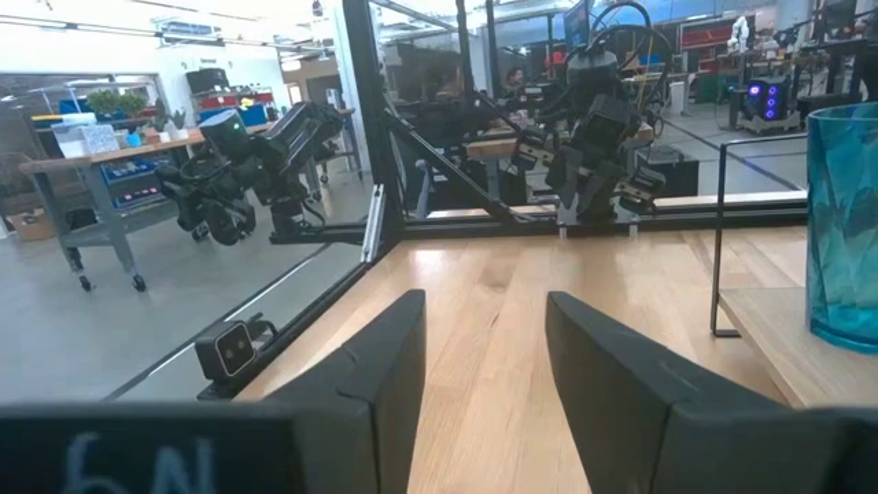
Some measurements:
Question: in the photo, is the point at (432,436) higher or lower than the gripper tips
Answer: Lower.

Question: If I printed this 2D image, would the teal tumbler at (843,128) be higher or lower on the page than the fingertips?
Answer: Higher.

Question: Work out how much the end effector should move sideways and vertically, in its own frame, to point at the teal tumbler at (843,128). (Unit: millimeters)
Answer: 240 millimeters to the right and 29 millimeters up.

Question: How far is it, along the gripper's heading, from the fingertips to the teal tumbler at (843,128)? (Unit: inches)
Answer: Around 7.4 inches.

